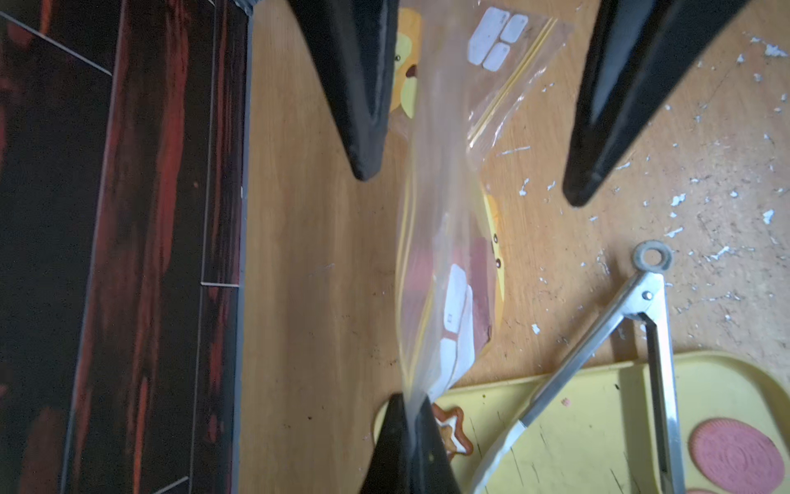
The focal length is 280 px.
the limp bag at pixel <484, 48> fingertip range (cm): 33
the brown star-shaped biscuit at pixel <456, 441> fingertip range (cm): 19
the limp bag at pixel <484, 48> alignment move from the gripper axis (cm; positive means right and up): 8, 13
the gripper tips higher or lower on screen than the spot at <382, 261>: lower
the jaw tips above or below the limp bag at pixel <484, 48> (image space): below
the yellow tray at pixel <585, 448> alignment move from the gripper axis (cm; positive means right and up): 14, -14
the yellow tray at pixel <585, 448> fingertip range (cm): 20
